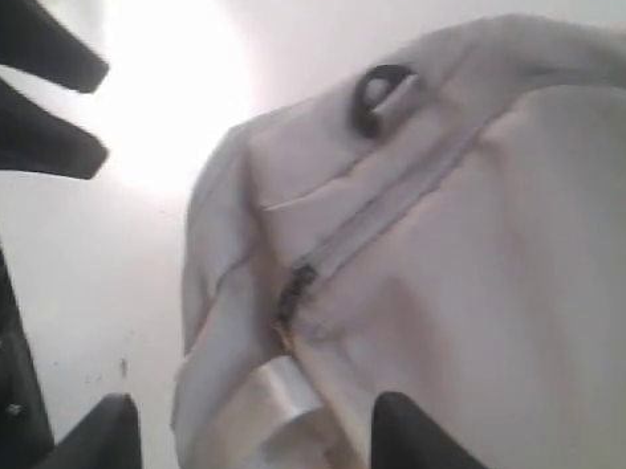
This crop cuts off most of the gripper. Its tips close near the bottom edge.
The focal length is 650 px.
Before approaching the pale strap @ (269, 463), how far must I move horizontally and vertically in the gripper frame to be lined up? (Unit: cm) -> 1.0 centimeters to the right and 11.8 centimeters down.
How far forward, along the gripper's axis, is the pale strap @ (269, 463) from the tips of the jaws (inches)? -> 6.0 inches.
